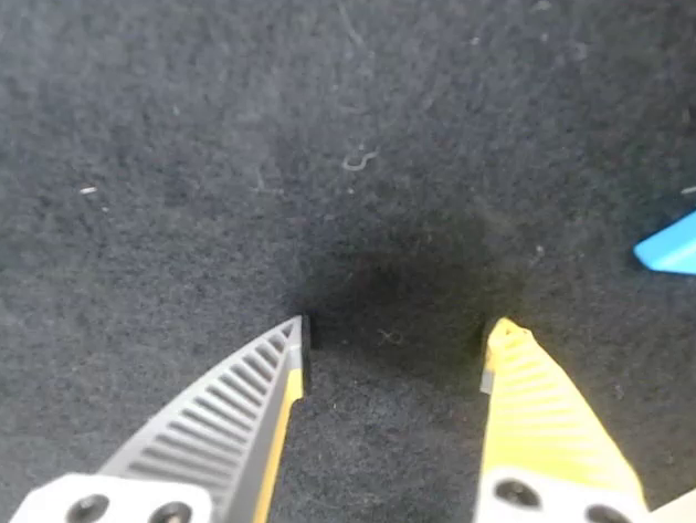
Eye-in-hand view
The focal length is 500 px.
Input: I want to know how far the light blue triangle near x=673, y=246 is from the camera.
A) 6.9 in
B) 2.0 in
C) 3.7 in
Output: C)
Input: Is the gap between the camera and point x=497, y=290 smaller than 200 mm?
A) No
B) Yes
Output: B)
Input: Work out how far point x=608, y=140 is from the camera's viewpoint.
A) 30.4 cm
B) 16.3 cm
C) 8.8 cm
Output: C)
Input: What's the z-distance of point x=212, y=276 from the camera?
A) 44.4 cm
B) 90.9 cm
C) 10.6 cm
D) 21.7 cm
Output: C)
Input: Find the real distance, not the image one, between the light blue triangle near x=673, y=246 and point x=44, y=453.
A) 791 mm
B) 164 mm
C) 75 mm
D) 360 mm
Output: B)
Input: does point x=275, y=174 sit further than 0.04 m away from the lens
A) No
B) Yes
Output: B)
